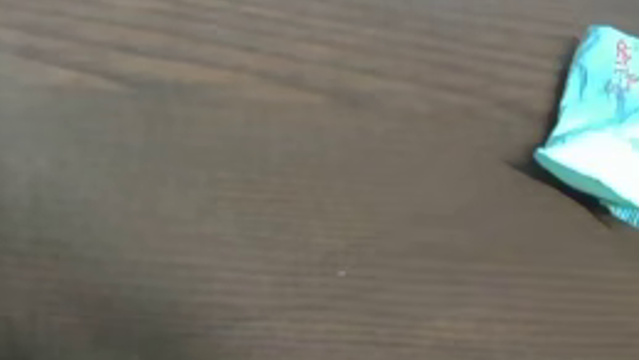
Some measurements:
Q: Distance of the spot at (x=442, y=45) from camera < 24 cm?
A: Nope
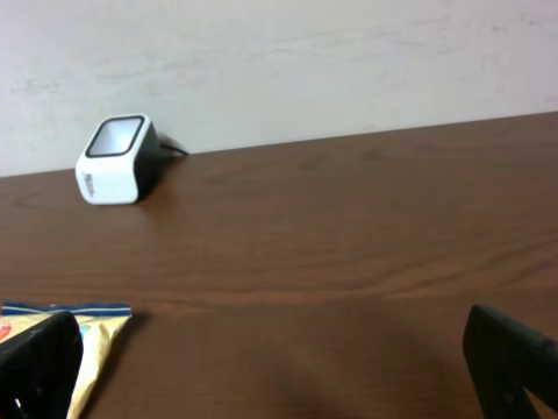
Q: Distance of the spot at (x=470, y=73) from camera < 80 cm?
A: Yep
